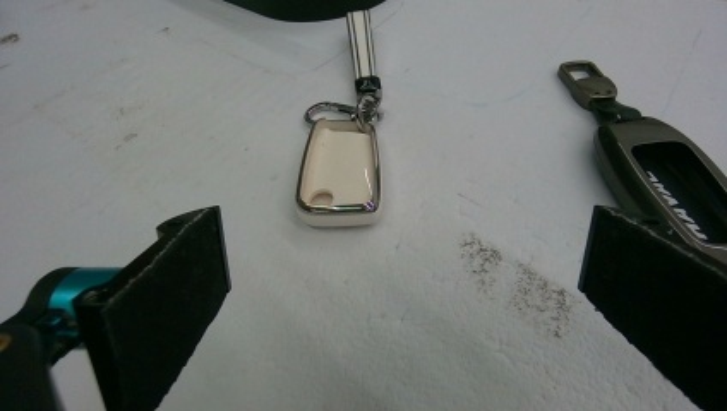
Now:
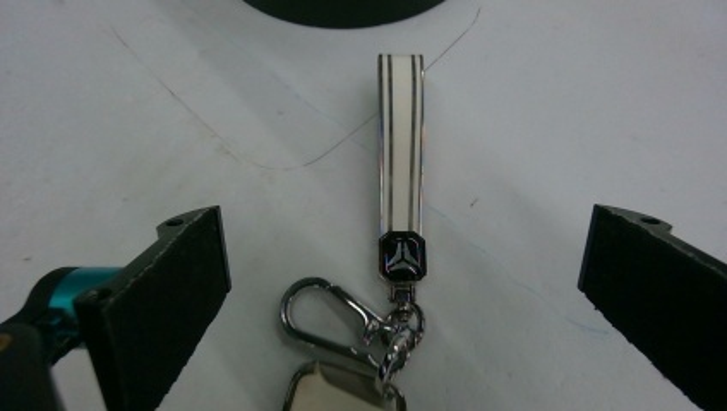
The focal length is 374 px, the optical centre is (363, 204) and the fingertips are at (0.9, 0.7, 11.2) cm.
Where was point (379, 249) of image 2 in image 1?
[355, 83]
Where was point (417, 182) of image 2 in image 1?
[372, 54]
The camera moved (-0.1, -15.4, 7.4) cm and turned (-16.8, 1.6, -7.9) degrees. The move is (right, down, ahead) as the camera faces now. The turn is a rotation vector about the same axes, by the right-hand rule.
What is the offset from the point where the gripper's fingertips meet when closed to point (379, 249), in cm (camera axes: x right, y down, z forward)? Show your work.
Same point in image 1: (355, 83)
Lens distortion: small
Corrected for the turn = (355, 83) rotated by (16.8, -1.6, 7.9) degrees = (370, -56)
Shift in y = -56 − 249 = -305 px
Pixels from centre = -56 − 204 = -260 px
Depth = (focal length × move down − pixels from centre × move ahead) ÷ shift = (374 × (-15.4) − (-260) × 7.4) ÷ (-305) = (-5759.6 − (-1924)) ÷ (-305) = -3835.6 ÷ (-305) = 12.6 cm
Right of the camera = (x − centre x) × depth ÷ focal length = (379 − 363) × 12.6 ÷ 374 = 0.5 cm
Down from the camera = (y − centre y) × depth ÷ focal length = (249 − 204) × 12.6 ÷ 374 = 1.5 cm
Offset = (right, down, depth) − fingertips = (0.5, 1.5, 12.6) − (0.9, 0.7, 11.2) = (-0.4, 0.8, 1.4) cm
Is that point where the fingertips would close? maybe
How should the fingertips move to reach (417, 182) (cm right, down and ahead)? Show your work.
Same point in image 1: (372, 54)
Lens distortion: small
Corrected for the turn = (372, 54) rotated by (16.8, -1.6, 7.9) degrees = (395, -92)
Shift in y = -92 − 182 = -274 px
Pixels from centre = -92 − 204 = -296 px
Depth = (focal length × move down − pixels from centre × move ahead) ÷ shift = (374 × (-15.4) − (-296) × 7.4) ÷ (-274) = (-5759.6 − (-2190.4)) ÷ (-274) = -3569.2 ÷ (-274) = 13.0 cm
Right of the camera = (x − centre x) × depth ÷ focal length = (417 − 363) × 13.0 ÷ 374 = 1.9 cm
Down from the camera = (y − centre y) × depth ÷ focal length = (182 − 204) × 13.0 ÷ 374 = -0.8 cm
Offset = (right, down, depth) − fingertips = (1.9, -0.8, 13.0) − (0.9, 0.7, 11.2) = (1.0, -1.5, 1.8) cm
Is that point where the fingertips would close? no
